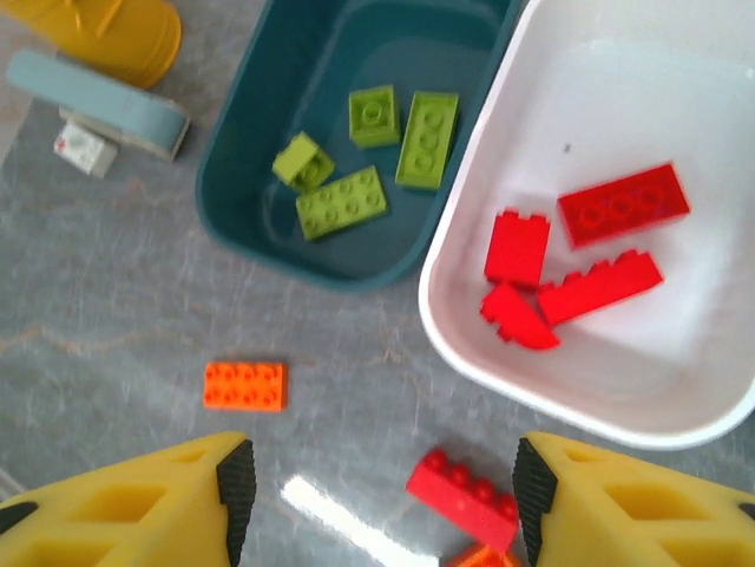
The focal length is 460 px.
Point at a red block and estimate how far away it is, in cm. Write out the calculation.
Location: (643, 200)
Edge pixels: (616, 181), (631, 231)
Size in the image = sqrt((631 - 616)^2 + (231 - 181)^2) = 52 px
True size ≈ 3.0 cm
Depth = focal length * true size / size in the image = 460 * 3.0 / 52 = 26.5 cm
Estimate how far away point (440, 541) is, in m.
0.286
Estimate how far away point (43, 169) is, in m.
0.438
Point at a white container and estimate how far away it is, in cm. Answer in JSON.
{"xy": [609, 89], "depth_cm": 29.6}
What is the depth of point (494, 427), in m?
0.287
